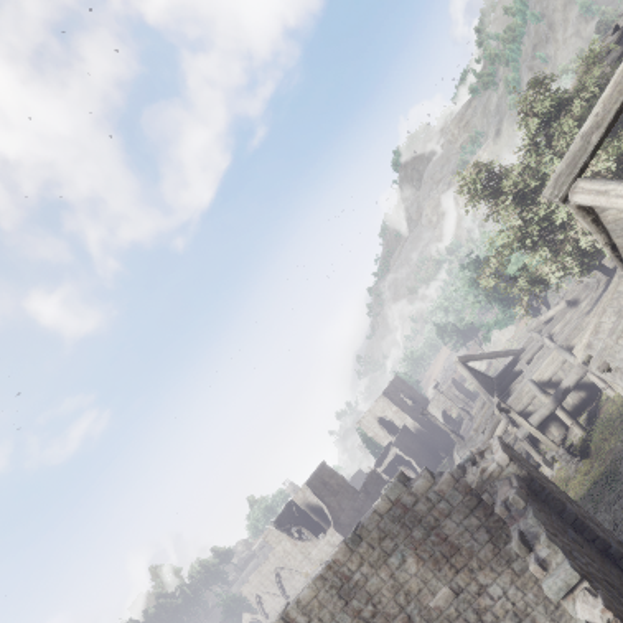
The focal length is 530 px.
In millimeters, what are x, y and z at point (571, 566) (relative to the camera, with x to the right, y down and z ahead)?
(5420, 5280, 10210)

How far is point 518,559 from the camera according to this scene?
13528 millimetres

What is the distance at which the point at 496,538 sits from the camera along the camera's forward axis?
13686 mm

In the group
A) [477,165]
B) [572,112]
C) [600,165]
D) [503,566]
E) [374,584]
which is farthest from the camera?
[477,165]

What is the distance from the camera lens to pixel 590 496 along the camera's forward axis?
65.3 feet

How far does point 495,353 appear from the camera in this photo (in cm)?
3223

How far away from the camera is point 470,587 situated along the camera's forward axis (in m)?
13.9

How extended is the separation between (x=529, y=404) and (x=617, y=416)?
5.22m

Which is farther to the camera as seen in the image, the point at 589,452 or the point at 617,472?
the point at 589,452

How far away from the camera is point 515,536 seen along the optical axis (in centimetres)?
1149

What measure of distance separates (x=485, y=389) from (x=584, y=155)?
72.3ft

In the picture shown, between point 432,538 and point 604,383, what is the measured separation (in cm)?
1395

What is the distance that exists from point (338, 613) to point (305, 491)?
36039 mm

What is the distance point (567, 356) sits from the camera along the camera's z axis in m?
24.1

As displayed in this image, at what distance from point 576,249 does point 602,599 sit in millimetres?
13851

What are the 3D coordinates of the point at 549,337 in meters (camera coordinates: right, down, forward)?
(14.49, 1.57, 30.22)

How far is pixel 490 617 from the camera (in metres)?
13.8

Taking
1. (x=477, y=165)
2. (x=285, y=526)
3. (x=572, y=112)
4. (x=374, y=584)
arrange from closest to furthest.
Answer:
(x=374, y=584) < (x=572, y=112) < (x=477, y=165) < (x=285, y=526)

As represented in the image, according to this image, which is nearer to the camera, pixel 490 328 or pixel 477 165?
pixel 477 165

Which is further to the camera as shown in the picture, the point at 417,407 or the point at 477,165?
the point at 417,407

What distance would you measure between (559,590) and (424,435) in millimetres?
53680

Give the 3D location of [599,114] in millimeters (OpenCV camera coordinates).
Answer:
(4936, -3335, 8558)

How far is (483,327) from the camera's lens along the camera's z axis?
146 ft
